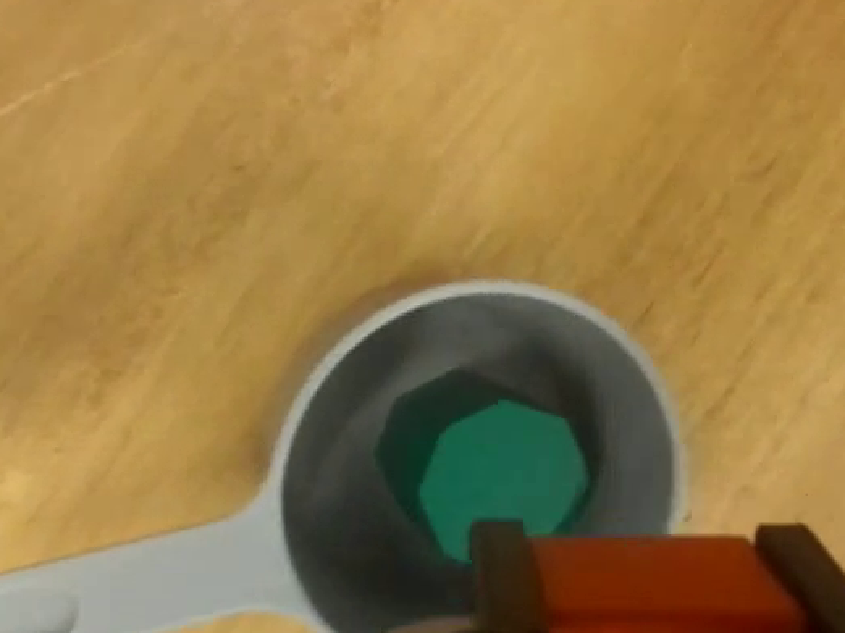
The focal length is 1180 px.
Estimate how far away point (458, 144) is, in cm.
27.8
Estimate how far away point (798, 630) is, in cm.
14.8
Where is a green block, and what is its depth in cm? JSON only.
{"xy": [480, 459], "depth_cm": 25.1}
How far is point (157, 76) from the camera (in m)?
0.26
